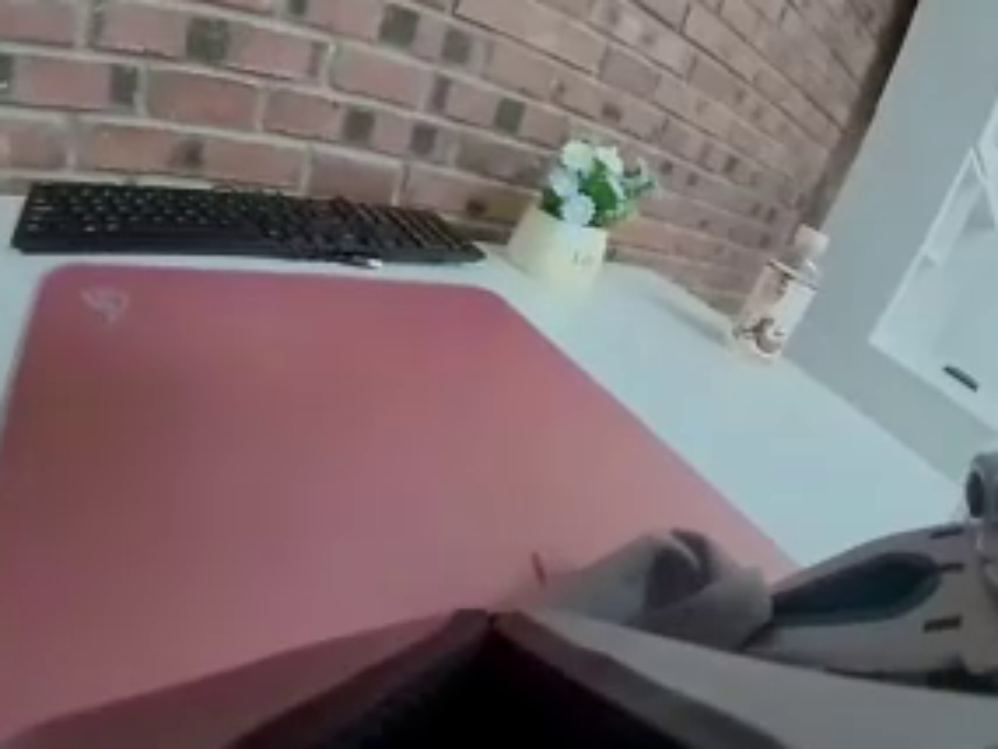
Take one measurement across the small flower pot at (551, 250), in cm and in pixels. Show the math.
Real span ≈ 11.9 cm
Edges: (511, 236), (601, 266)
Span in pixels = √((601 − 511)² + (266 − 236)²) = 95 px
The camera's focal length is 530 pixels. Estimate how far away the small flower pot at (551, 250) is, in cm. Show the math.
Depth = focal length × real span / span in pixels = 530 × 11.9 / 95 = 66.4 cm
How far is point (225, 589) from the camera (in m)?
0.18
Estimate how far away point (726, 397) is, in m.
0.50
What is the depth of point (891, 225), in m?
1.02
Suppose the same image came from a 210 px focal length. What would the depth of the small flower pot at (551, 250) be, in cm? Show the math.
Depth = focal length × real span / span in pixels = 210 × 11.9 / 95 = 26.3 cm
